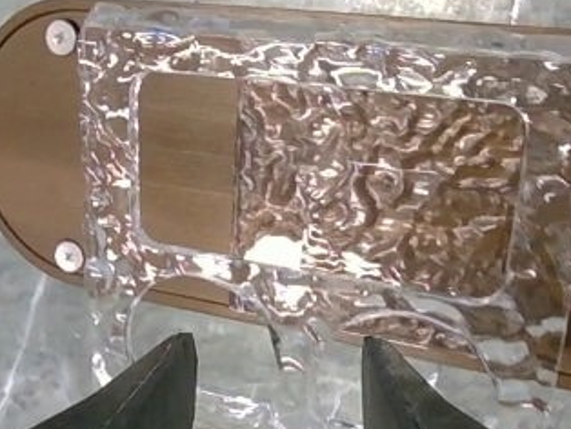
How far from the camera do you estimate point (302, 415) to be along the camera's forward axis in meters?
0.149

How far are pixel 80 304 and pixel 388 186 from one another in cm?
20.1

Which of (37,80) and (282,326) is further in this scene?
(37,80)

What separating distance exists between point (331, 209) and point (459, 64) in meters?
0.035

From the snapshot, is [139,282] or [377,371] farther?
[139,282]

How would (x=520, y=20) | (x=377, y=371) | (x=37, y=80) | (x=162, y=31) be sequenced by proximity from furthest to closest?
(x=37, y=80) → (x=520, y=20) → (x=162, y=31) → (x=377, y=371)

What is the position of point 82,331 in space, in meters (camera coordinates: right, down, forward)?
(-0.085, 0.050, 0.300)

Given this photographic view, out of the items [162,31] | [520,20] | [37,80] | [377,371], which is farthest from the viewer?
[37,80]

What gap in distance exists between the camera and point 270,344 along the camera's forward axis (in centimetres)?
14.7

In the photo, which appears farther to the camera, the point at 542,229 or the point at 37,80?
the point at 37,80

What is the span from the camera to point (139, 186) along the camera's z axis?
0.489 ft

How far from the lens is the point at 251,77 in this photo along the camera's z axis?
13.5 cm

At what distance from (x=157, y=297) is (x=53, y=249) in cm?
12.3

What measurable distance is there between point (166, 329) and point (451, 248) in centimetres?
6.5

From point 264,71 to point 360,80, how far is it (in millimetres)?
18

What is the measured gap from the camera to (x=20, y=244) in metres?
0.268

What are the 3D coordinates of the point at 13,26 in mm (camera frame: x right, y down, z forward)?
(-93, -64, 250)

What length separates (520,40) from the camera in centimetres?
12.4

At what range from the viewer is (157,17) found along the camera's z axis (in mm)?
144

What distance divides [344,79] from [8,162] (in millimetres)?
174

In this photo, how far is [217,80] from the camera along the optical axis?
0.137 meters

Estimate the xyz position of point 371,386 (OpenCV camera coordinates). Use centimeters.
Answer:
(1.5, 3.0, 12.4)

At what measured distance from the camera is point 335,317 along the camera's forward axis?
0.140 m
